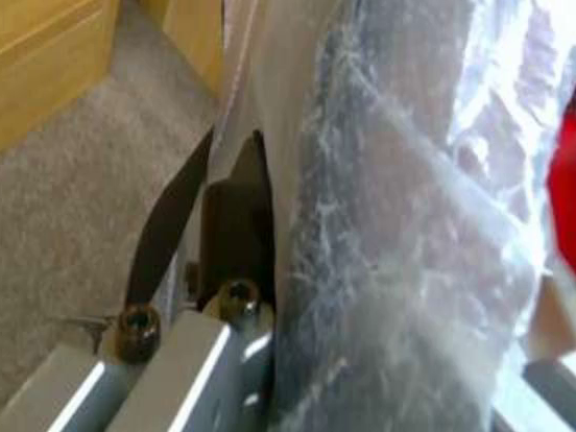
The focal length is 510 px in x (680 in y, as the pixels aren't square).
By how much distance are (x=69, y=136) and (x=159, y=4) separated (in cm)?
16.3

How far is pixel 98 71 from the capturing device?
46.5 centimetres

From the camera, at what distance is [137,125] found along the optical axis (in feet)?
1.567

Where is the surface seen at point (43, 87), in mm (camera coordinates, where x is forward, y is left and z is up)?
(402, 206, 81)

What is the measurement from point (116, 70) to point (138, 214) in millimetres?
128

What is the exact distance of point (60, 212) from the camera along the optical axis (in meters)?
0.404

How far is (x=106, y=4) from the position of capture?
1.391 ft

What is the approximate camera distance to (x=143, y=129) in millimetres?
481

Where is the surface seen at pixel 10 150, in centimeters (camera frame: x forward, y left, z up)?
(40.4, 23.5, 4.1)

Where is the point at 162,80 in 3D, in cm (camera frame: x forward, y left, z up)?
(51.8, 13.3, 10.6)

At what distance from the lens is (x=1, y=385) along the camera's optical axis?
336 millimetres

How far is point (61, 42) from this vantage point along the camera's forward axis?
0.392 metres

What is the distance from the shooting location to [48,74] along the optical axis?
400 mm

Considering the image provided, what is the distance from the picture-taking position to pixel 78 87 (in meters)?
0.449
